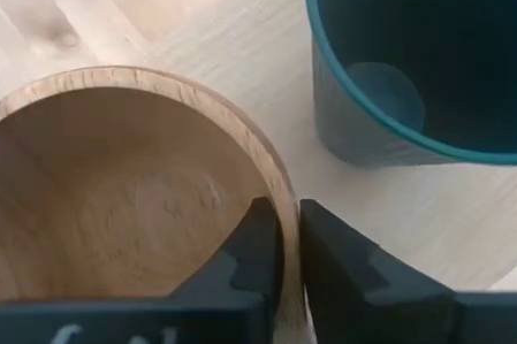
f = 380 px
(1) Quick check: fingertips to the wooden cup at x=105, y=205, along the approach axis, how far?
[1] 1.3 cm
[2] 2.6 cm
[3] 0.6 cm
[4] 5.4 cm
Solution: [2] 2.6 cm
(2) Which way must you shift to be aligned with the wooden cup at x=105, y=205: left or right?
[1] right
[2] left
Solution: [2] left
